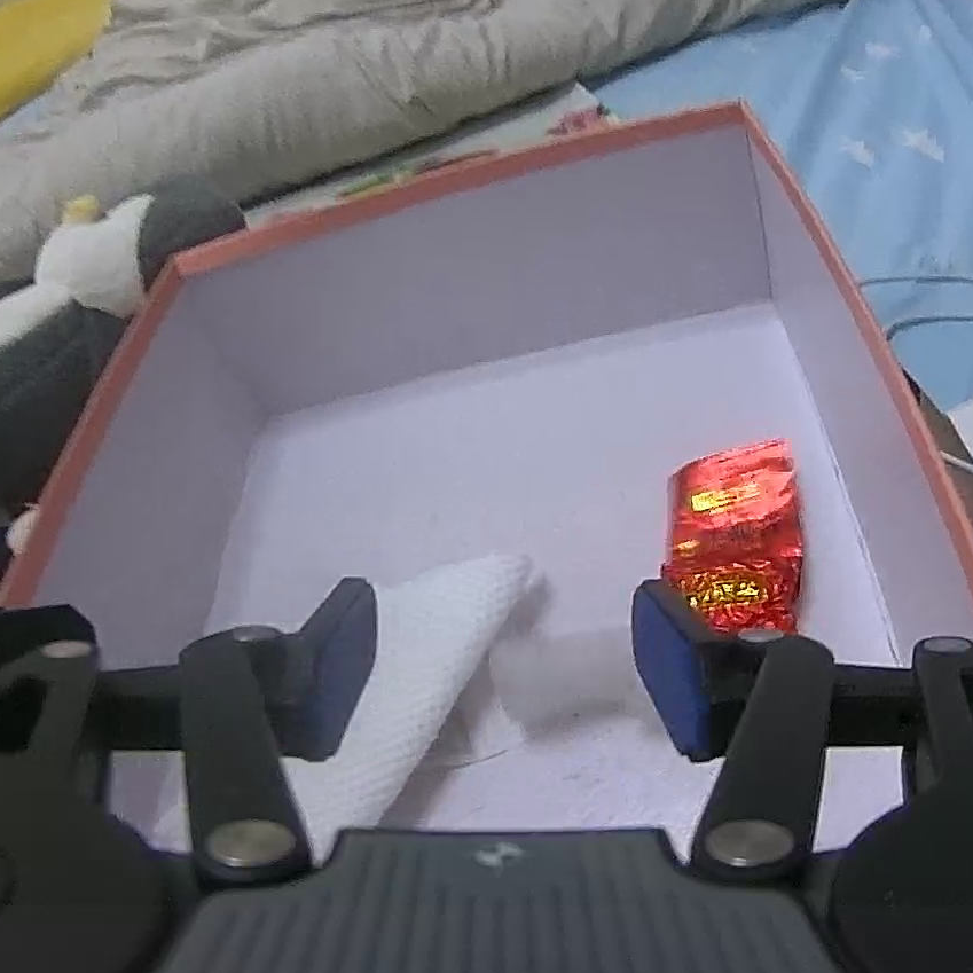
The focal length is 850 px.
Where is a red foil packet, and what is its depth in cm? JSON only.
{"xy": [734, 520], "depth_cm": 31.6}
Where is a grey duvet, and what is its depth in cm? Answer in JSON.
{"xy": [307, 45], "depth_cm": 68.5}
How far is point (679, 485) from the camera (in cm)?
34.2
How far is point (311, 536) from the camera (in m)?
0.411
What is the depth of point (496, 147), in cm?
64.7
